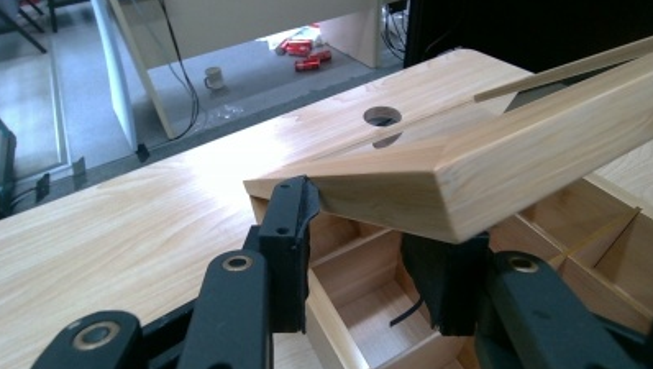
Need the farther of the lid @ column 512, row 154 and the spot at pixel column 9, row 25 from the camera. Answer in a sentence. Of the lid @ column 512, row 154 and the spot at pixel column 9, row 25, the one with the larger depth is the spot at pixel column 9, row 25.
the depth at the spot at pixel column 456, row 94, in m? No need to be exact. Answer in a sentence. The spot at pixel column 456, row 94 sits 0.49m from the camera.
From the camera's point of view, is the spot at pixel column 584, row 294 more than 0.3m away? nope
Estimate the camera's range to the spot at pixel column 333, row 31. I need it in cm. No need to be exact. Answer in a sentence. From the lens, the spot at pixel column 333, row 31 is about 222cm away.
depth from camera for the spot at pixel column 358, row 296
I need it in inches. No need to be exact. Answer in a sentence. The depth of the spot at pixel column 358, row 296 is 11in.
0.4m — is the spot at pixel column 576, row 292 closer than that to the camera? yep
